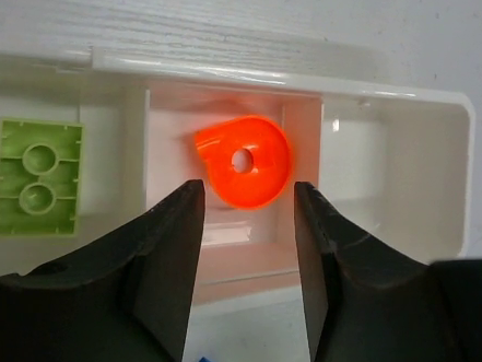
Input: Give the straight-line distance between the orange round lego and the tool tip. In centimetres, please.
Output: 7.0 cm
